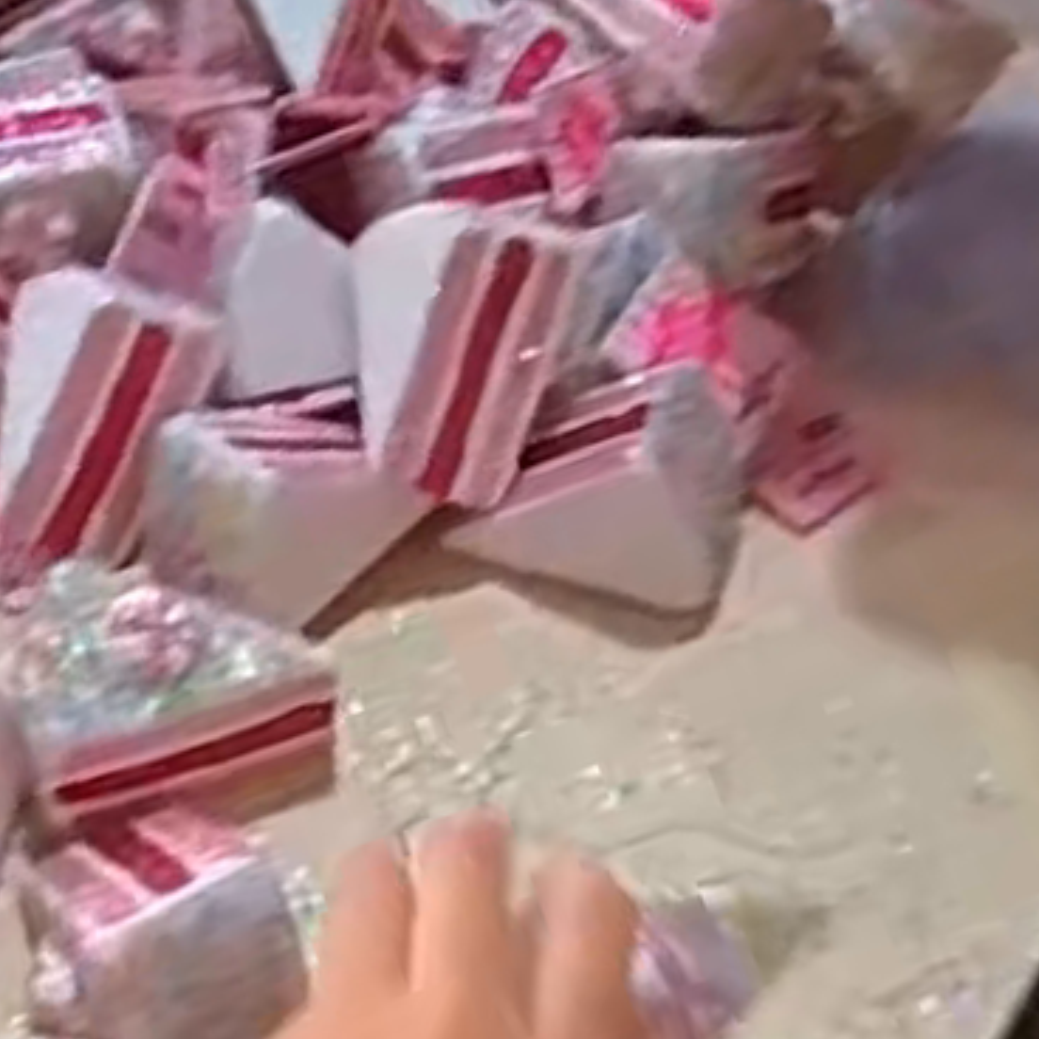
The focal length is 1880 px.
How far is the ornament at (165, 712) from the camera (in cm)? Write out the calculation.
Endpoints: (0, 677), (336, 679)
Physical size ≈ 9.8 cm
Size in pixels = √((336 − 0)² + (679 − 677)²) = 336 px
Depth = focal length × physical size / size in pixels = 1880 × 9.8 / 336 = 54.8 cm
